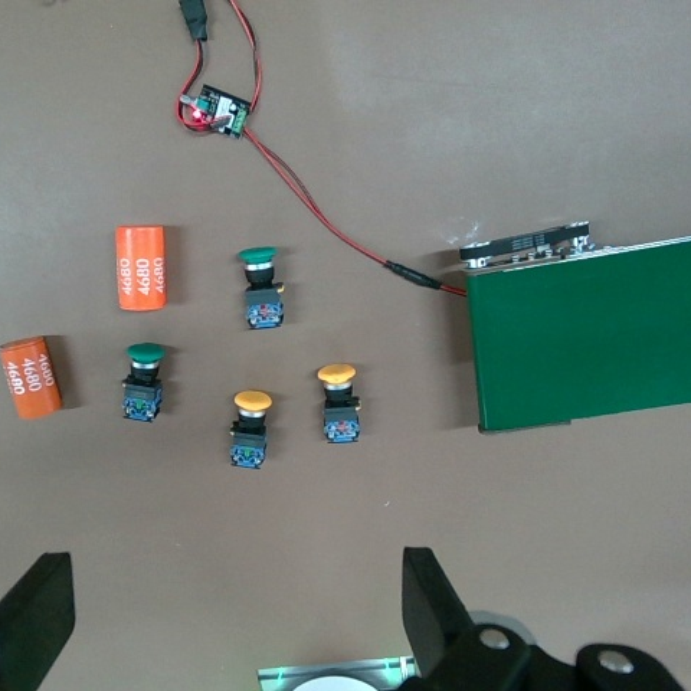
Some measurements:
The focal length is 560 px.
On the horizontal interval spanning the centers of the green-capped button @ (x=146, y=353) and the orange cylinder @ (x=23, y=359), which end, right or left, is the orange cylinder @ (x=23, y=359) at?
left

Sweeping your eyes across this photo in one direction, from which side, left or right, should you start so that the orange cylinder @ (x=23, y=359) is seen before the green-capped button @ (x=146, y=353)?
left

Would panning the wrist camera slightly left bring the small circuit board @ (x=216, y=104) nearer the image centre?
yes

